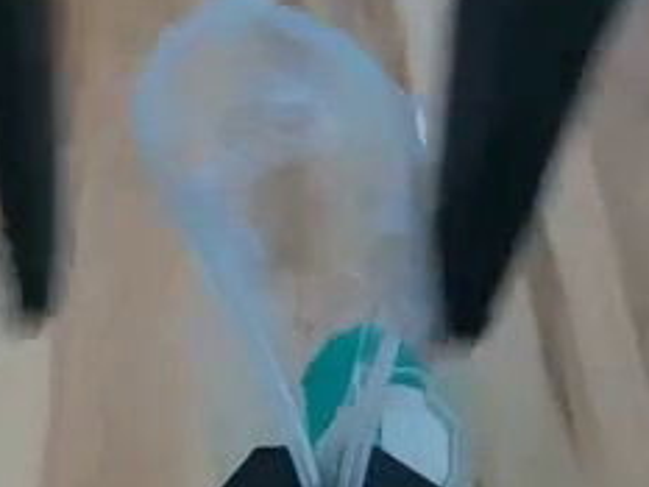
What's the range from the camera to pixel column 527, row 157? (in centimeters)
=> 12.0
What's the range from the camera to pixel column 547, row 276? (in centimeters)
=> 28.4
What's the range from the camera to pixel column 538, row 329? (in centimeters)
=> 27.5
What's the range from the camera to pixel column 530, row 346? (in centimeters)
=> 27.3
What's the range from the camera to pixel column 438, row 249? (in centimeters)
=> 12.2
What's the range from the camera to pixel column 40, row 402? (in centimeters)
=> 29.4
